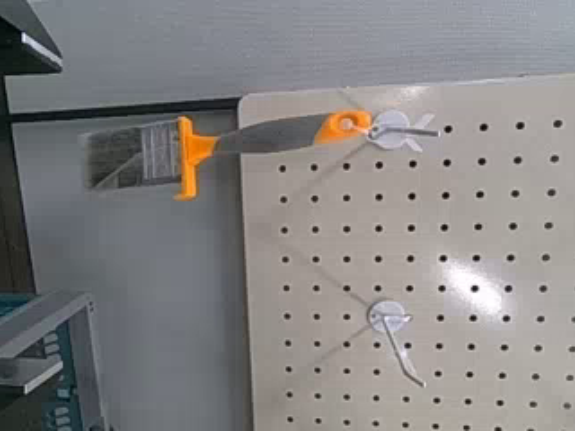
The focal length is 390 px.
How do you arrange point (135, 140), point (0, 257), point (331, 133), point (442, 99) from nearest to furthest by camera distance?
point (331, 133) < point (135, 140) < point (442, 99) < point (0, 257)

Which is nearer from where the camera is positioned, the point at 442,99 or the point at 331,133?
the point at 331,133

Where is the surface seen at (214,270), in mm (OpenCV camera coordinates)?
(-79, 59, 413)

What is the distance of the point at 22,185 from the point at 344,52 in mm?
370

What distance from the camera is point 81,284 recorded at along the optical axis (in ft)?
1.400

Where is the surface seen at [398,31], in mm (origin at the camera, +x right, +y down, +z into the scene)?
(99, -167, 364)

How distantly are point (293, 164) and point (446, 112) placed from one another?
13.7cm

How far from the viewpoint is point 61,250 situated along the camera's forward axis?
421 millimetres

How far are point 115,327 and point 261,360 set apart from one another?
0.176 meters

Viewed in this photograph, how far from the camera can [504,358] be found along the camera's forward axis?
38.2cm

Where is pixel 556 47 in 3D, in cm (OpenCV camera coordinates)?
(23.2, -14.7, 36.1)

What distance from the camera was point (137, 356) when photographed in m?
0.437

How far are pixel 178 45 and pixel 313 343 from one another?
32.3 centimetres

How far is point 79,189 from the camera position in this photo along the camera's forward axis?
1.331 feet

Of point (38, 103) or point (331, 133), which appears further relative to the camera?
point (38, 103)

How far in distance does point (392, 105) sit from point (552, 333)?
10.04 inches

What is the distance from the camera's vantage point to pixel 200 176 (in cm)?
39.6

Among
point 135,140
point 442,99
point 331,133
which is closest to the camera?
point 331,133

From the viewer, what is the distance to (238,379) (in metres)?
0.433

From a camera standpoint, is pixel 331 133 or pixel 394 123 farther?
pixel 394 123

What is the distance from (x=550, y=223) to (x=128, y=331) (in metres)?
0.436

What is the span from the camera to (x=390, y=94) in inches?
13.67

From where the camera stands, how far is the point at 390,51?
0.366 meters
